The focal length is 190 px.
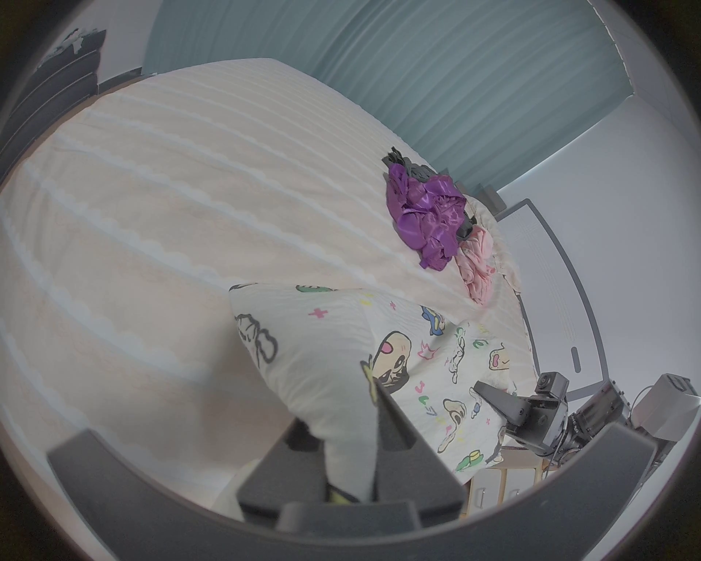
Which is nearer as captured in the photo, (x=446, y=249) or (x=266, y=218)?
(x=266, y=218)

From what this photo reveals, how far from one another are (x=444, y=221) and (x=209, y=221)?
438mm

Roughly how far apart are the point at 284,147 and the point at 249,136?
0.061 meters

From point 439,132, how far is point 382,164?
3.731 feet

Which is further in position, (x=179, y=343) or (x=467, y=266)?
(x=467, y=266)

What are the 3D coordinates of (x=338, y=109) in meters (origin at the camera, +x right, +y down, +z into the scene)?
(-0.040, -0.642, 0.561)

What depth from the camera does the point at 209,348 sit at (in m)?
0.119

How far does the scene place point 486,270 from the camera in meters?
0.432

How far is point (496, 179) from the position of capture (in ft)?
4.527

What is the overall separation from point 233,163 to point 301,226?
0.131m

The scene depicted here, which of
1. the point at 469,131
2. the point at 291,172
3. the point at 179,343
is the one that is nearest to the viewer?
the point at 179,343

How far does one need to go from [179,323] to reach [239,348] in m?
0.051

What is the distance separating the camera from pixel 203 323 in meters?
0.123

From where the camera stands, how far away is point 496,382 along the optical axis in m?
0.143

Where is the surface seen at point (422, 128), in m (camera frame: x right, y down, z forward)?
(0.539, -1.111, 1.101)

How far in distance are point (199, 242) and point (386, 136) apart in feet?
3.078

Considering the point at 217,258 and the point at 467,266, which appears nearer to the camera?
the point at 217,258

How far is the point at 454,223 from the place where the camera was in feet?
1.484

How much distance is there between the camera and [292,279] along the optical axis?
187 millimetres

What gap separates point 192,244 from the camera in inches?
5.48

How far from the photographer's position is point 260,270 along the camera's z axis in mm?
170

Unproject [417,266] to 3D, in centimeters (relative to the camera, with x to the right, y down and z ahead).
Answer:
(13.0, -2.7, 34.9)

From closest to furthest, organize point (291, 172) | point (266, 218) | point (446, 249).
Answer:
point (266, 218) < point (291, 172) < point (446, 249)
